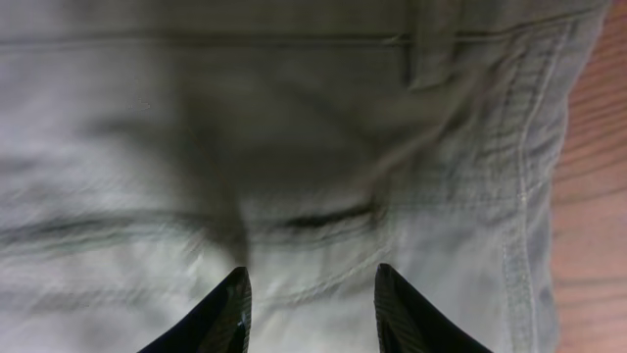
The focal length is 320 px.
1. How far is it from the fingertips to the grey shorts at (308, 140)?
Options: 0.064 m | 0.033 m | 0.123 m
0.064 m
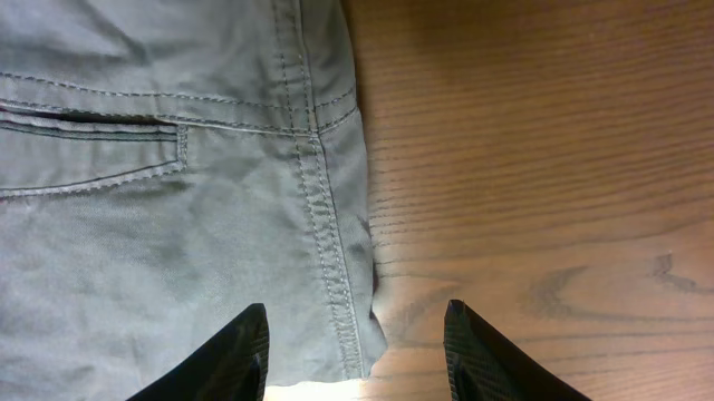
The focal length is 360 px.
2. How far is it from the fingertips to the grey shorts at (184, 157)?
Options: 0.061 m | 0.120 m
0.120 m
